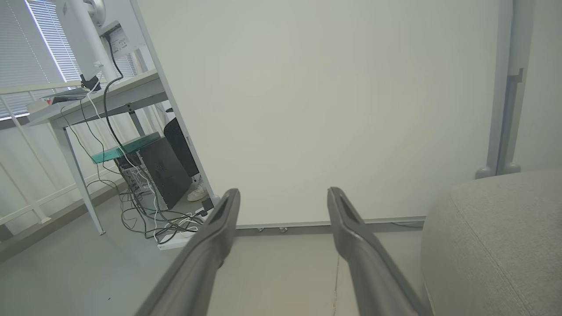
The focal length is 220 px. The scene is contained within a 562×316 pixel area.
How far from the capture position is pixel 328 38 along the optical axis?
0.579 m

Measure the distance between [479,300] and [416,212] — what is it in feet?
1.660

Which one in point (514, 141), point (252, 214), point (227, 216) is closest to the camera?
point (227, 216)

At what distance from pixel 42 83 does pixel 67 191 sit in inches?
38.88

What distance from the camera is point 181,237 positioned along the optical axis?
3.456 feet

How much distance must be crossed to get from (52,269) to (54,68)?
1910 mm

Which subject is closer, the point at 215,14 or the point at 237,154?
the point at 215,14

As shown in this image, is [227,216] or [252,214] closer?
[227,216]

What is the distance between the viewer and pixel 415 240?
709mm

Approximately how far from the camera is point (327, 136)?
68.4 centimetres

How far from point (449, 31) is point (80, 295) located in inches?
61.20

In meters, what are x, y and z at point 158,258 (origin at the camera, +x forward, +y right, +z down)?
(0.965, -0.539, 0.455)

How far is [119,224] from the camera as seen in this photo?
1.417m

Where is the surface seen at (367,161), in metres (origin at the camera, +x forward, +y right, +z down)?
(0.683, 0.278, 0.014)

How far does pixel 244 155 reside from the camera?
0.784 metres

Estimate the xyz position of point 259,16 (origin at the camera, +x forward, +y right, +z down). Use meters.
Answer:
(0.593, -0.053, -0.390)

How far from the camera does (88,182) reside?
6.029ft

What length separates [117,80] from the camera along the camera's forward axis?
0.871 metres

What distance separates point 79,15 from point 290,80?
3.047 feet

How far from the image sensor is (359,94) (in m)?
0.614

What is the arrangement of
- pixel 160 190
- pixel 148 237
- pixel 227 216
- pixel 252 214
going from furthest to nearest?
pixel 160 190
pixel 148 237
pixel 252 214
pixel 227 216

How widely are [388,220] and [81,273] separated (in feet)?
4.552

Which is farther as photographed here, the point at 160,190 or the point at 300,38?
the point at 160,190
